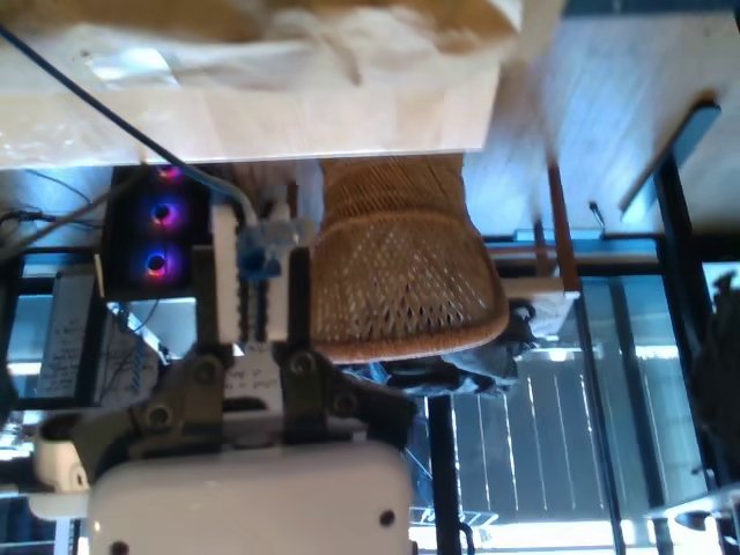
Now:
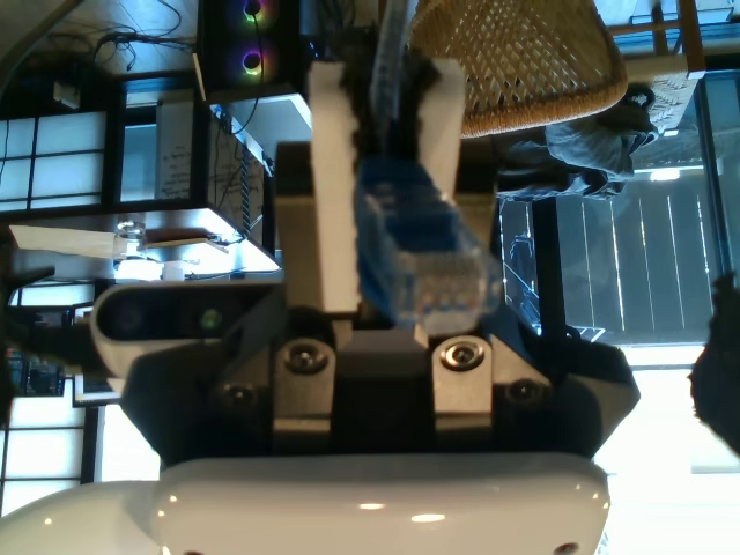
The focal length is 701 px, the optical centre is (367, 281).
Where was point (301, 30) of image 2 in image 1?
[209, 232]
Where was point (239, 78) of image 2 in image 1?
[142, 278]
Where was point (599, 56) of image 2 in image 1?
[483, 287]
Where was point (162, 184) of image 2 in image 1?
[50, 357]
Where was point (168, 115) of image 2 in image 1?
[66, 287]
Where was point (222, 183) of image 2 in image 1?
[115, 360]
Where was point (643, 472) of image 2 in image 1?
out of view
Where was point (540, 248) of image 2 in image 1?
[435, 434]
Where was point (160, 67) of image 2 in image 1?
[63, 243]
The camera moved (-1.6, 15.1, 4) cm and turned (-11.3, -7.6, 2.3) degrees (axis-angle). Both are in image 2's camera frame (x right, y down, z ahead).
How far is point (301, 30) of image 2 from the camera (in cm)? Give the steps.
Same point in image 1: (209, 232)
Lens distortion: small
With the camera's turn undone = (209, 232) rotated by (11.3, 7.6, -2.3) degrees = (296, 96)
Parallax in y = 96 - 30 = 66 px
Pixels from centre = 96 - 281 = -185 px
Depth = (focal length · move down - pixels from centre · move ahead) / parallax = (701 · 15.1 - (-185) · 4) / 66 = (10585.1 - (-740)) / 66 = 11325.1 / 66 = 171.6 cm
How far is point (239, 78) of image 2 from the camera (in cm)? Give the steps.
Same point in image 1: (142, 278)
Lens distortion: small
With the camera's turn undone = (142, 278) rotated by (11.3, 7.6, -2.3) degrees = (235, 147)
Parallax in y = 147 - 78 = 69 px
Pixels from centre = 147 - 281 = -134 px
Depth = (focal length · move down - pixels from centre · move ahead) / parallax = (701 · 15.1 - (-134) · 4) / 69 = (10585.1 - (-536)) / 69 = 11121.1 / 69 = 161.2 cm
